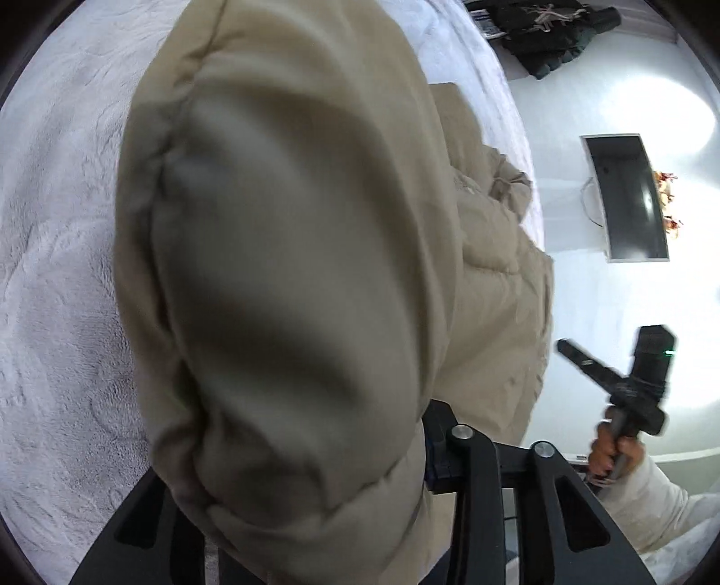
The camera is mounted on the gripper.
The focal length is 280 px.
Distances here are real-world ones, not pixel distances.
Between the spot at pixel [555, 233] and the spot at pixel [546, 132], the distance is 27in.
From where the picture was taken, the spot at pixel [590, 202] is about 44in away.
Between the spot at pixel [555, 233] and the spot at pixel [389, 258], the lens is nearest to the spot at pixel [389, 258].
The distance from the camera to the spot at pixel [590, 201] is 44in.
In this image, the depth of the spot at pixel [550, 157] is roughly 49in.
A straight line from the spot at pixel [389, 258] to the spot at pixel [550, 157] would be 75in long.
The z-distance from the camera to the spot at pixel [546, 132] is 48in.
